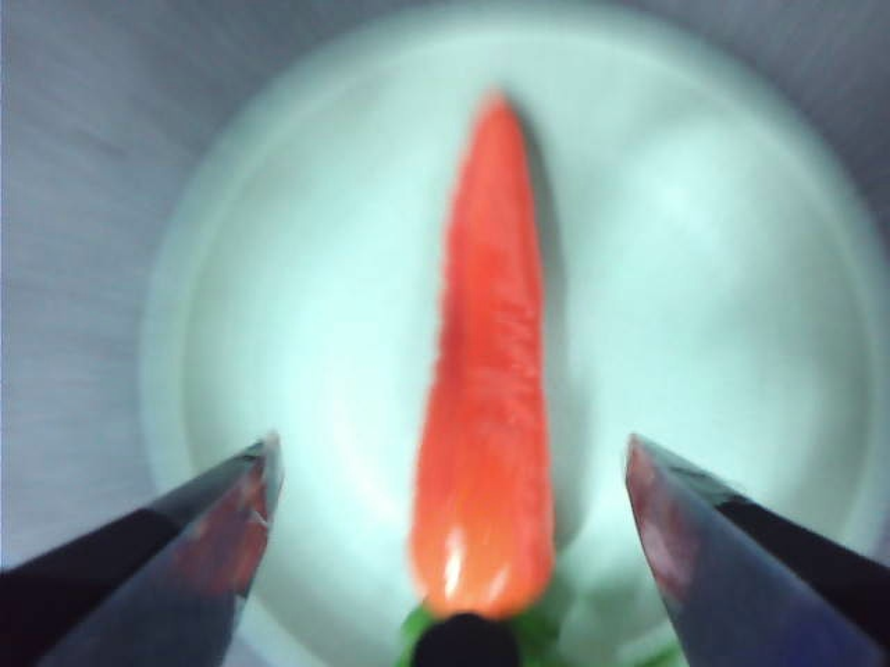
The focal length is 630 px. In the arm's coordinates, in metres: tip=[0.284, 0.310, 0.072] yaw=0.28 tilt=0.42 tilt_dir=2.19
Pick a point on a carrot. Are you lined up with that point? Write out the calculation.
Carrot: at (483, 496)
Where the gripper would land: (470, 434)
Error right in the image ≈ 0.003 m
Error up in the image ≈ -0.015 m
Image right, in the arm's axes = (cos(yaw), sin(yaw)) = (cos(0.28), sin(0.28)) = (0.961, 0.276)
Image up, in the arm's axes = (-sin(yaw), cos(yaw)) = (-0.276, 0.961)
Move = error right · image right + error up · image up = 0.003 · (0.961, 0.276) + (-0.015) · (-0.276, 0.961) = (0.007, -0.014) m
Target = tip + move = (0.284, 0.310) + (0.007, -0.014) = (0.291, 0.296) m
Length of the move = √(0.007² + (-0.014)²) = 0.016 m
Lined up (within 0.02 m)? 0.016 < 0.02, so yes
